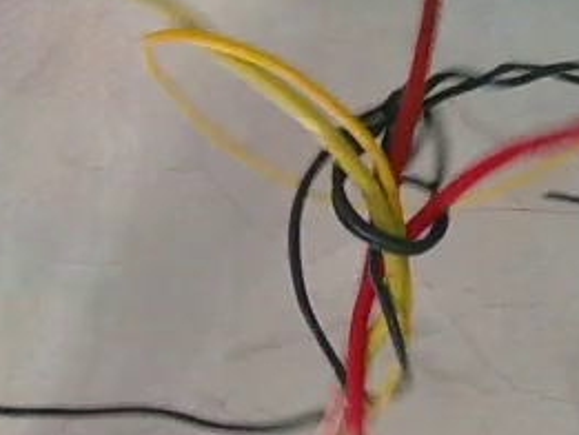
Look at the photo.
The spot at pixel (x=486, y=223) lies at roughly 26 centimetres from the camera.
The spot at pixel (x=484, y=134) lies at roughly 26 centimetres from the camera.
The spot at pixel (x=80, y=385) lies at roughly 42 centimetres from the camera.
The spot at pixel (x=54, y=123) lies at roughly 50 centimetres from the camera.
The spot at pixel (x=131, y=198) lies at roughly 42 centimetres from the camera.
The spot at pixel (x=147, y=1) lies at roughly 44 centimetres from the camera.
